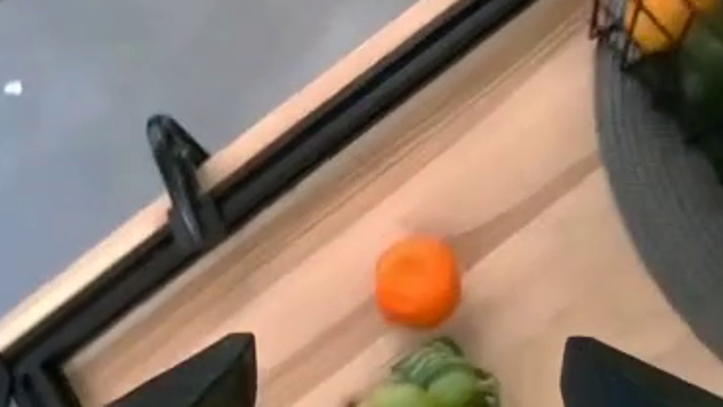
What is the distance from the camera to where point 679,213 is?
308 millimetres

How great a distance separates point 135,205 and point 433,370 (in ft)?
3.90

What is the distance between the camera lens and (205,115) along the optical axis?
138.0cm

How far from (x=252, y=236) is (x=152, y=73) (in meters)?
1.22

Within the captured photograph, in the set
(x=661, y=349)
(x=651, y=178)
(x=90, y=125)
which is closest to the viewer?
(x=661, y=349)

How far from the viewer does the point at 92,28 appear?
151.6 cm

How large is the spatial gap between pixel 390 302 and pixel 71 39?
1473 millimetres

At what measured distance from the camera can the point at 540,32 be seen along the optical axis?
0.35 meters

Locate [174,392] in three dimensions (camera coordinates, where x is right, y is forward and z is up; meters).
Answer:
(-0.024, 0.079, -0.024)

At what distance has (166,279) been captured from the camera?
0.34 meters

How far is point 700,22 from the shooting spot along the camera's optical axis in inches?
10.51

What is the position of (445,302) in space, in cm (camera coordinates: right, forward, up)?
(3.9, 29.1, -4.7)

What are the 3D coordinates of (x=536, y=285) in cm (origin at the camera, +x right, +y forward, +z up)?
(8.6, 30.9, -4.1)

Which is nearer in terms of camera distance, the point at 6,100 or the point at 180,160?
the point at 180,160

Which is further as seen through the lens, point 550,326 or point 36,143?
point 36,143

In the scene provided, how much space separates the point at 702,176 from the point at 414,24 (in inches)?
6.64

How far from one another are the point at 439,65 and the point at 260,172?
113 millimetres

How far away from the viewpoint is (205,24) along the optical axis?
1463 mm

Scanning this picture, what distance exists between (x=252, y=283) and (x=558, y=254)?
0.518ft

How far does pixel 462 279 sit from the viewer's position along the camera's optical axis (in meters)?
0.32

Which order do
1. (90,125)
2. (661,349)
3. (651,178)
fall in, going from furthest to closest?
(90,125)
(651,178)
(661,349)

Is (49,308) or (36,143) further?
(36,143)

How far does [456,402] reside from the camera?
24.8 cm
